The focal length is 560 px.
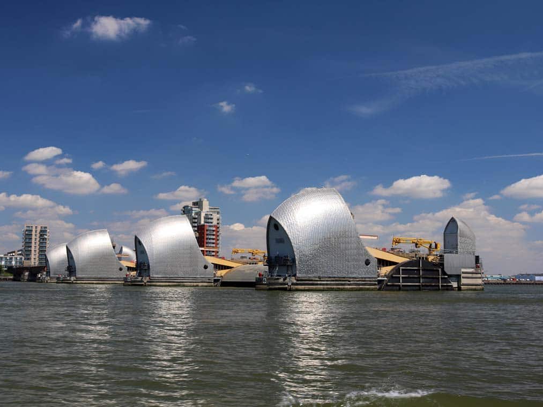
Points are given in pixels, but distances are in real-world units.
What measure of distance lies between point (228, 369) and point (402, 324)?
17.1 meters

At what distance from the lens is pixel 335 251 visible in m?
80.1

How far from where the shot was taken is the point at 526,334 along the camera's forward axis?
28951 mm

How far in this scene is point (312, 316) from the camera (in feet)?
123

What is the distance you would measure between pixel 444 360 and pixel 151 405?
1136cm

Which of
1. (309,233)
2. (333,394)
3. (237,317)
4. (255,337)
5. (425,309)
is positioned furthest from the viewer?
(309,233)

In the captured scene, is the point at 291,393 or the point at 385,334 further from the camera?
the point at 385,334

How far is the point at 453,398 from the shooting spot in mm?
14943

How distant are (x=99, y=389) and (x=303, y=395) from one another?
18.4 ft

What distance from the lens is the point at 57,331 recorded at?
27.6 metres

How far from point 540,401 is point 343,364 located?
6.35m

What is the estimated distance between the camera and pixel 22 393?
1485cm

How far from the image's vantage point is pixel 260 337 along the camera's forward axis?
26.0 m

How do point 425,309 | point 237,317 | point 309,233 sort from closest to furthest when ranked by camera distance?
1. point 237,317
2. point 425,309
3. point 309,233

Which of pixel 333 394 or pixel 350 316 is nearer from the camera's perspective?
pixel 333 394

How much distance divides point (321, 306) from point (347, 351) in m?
25.1

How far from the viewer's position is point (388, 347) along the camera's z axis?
76.2ft

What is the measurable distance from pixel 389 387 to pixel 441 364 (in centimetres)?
442

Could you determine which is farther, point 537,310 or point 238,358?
point 537,310

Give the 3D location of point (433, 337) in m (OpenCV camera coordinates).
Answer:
(7.71, 6.38, 27.00)

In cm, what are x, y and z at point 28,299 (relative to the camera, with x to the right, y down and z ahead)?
(-2445, 963, 5594)

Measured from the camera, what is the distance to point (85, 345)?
2286cm

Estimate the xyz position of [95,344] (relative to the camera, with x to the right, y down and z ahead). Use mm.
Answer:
(-7389, 5902, 23394)
